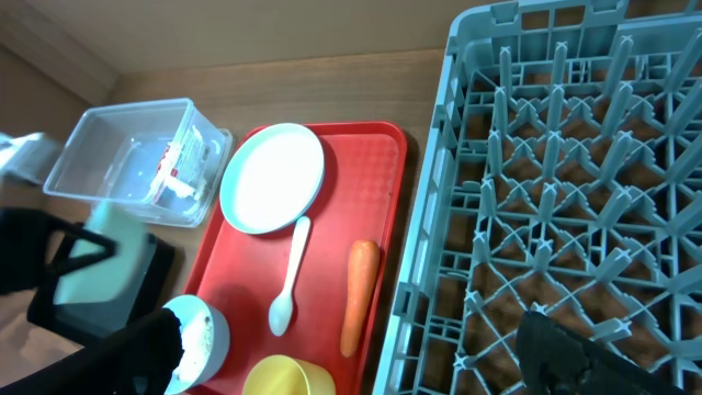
Measured from the camera, the point at x=646, y=301 is 31.2 cm away.
The picture puts the point at x=478, y=157 at a depth of 42.1 cm.
Measured point to point, the point at x=646, y=301 and the point at x=457, y=120 are 25.5 cm apart.
The point at x=336, y=217 is at a depth of 48.2 cm.
The picture puts the point at x=457, y=120 at a depth of 42.7 cm.
The distance from the camera to the point at x=348, y=190 is 49.2 cm.
The point at x=332, y=229 is at a depth of 47.7 cm.
